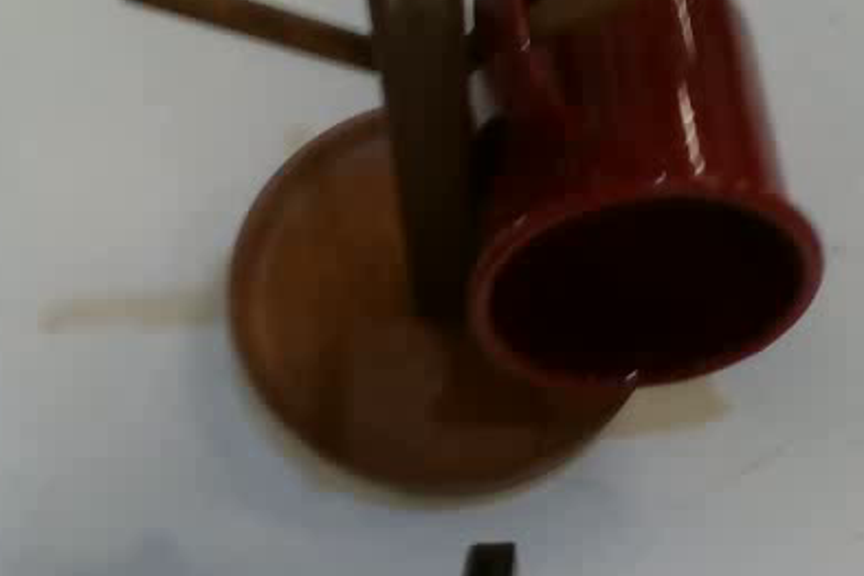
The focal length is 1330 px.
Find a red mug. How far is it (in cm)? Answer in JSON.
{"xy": [649, 253], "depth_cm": 41.8}
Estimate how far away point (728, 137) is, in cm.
34.8
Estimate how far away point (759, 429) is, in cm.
44.5
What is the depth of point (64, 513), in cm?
43.2
